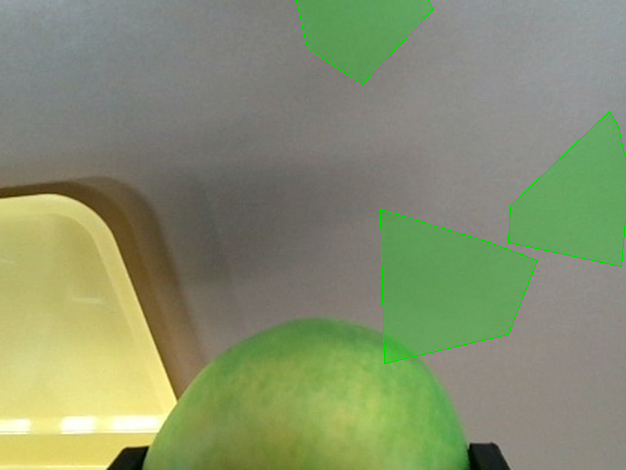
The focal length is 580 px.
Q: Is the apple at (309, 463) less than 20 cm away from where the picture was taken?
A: yes
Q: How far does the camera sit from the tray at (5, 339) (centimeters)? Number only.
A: 48.4
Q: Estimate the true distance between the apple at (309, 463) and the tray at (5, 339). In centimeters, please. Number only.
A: 45.0
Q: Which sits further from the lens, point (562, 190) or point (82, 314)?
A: point (82, 314)
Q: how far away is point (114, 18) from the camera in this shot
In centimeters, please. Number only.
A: 34.3
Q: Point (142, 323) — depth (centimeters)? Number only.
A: 41.1
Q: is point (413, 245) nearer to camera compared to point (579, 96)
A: no
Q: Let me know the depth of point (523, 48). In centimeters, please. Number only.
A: 31.0
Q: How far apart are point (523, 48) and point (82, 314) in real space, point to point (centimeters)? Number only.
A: 36.5
